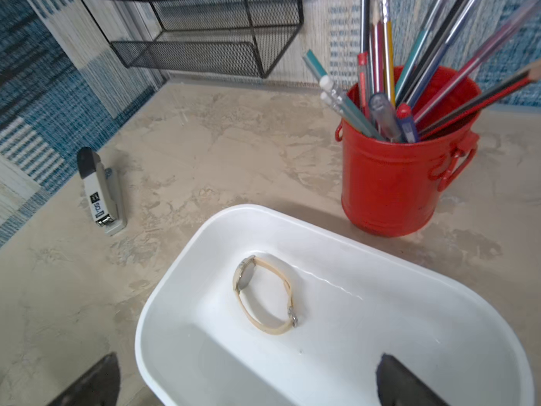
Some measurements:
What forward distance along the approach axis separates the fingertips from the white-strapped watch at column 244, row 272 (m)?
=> 0.170 m along the approach axis.
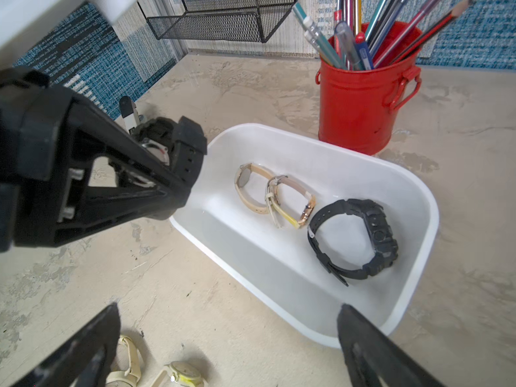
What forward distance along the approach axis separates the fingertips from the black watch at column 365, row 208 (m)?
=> 0.128 m along the approach axis.
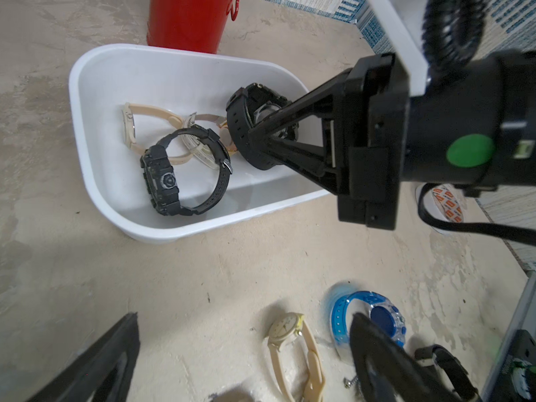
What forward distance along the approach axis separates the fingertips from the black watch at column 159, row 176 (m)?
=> 0.099 m along the approach axis.
